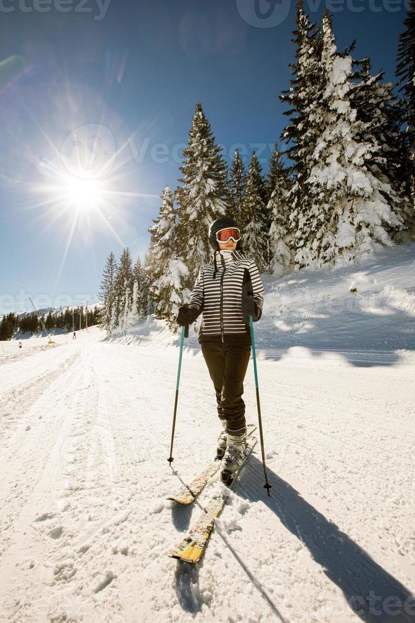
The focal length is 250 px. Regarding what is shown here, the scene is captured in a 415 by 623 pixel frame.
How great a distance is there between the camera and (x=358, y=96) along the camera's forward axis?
15.5 metres

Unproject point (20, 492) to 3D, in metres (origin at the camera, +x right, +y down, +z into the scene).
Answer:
(-1.57, 1.52, 2.14)

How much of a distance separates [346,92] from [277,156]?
1695cm

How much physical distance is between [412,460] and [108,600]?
2.59m

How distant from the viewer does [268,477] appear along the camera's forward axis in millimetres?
2328

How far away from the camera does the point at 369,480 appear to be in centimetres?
210

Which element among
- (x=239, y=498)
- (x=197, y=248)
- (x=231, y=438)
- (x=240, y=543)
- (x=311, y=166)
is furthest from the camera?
(x=197, y=248)

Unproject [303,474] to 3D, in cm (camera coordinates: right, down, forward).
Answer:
(86, 145, 227)

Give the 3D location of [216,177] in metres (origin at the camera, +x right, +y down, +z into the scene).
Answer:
(0.66, -10.31, 19.58)

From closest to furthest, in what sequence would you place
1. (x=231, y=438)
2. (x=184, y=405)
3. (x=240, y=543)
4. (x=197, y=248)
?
(x=240, y=543) < (x=231, y=438) < (x=184, y=405) < (x=197, y=248)

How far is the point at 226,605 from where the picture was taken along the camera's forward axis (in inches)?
49.7

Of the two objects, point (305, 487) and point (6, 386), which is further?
point (6, 386)

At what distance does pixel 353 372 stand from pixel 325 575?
177 inches

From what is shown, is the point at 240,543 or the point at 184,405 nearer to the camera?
the point at 240,543

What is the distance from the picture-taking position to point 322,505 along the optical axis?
190 centimetres

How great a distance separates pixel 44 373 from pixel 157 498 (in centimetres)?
870

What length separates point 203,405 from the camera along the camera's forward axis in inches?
171

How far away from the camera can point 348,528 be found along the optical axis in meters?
1.69

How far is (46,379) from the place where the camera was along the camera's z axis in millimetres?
7539

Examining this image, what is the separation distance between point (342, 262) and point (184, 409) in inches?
537

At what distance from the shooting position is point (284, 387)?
4.90 meters

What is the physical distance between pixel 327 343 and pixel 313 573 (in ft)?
24.3

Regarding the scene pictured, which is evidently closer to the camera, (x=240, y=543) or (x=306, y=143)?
(x=240, y=543)
